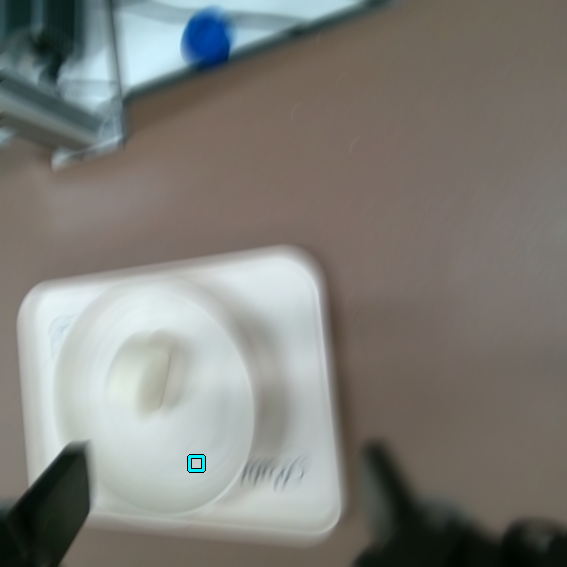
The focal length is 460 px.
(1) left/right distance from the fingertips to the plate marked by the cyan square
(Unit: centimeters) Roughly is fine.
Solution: left: 4 cm
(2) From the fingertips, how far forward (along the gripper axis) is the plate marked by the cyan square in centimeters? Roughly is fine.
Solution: 21 cm
